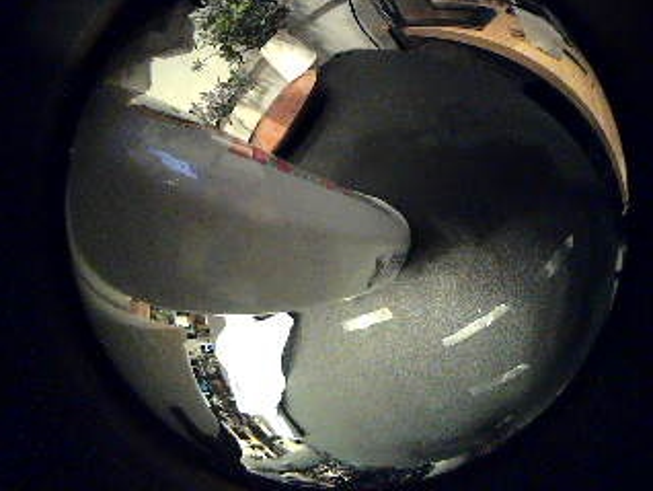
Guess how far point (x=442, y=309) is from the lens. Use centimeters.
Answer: I'd say 8.8cm.
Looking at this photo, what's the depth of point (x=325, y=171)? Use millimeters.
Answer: About 174mm.
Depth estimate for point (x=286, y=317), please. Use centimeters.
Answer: It's about 18.1cm away.
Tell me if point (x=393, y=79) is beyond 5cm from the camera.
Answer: Yes.
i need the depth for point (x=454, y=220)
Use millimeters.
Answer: Looks like 84mm.
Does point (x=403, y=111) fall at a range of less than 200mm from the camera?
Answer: Yes.
